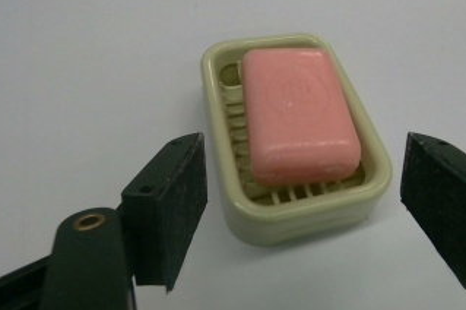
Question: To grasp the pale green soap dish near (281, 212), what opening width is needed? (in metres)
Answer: 0.085

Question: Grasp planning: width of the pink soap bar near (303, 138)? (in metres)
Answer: 0.053

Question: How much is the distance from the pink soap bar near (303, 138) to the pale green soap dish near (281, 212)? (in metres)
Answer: 0.037

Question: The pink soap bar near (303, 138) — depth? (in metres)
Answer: 0.153

